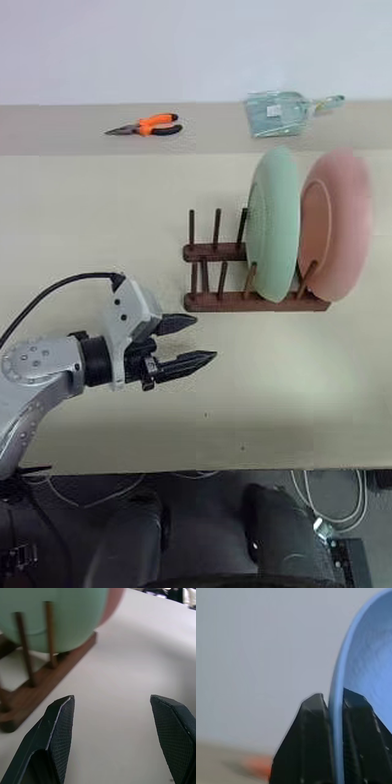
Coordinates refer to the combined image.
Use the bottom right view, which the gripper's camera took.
**Compute the depth of the spot at pixel (313, 703) in camera coordinates.**
7.8 centimetres

**Does the spot at pixel (373, 751) fall at a range of less than 3 centimetres from the camera? (yes/no)**
no

**Looking at this photo, what's the depth of the spot at pixel (295, 735)?**
6.8 centimetres

**Tell me whether the spot at pixel (378, 670) is closer to the camera than the spot at pixel (343, 743). (yes/no)**
no

**Estimate depth: the spot at pixel (380, 647).**
13.3 centimetres

**How far back from the lens is the spot at pixel (382, 665)?**
13.2 centimetres

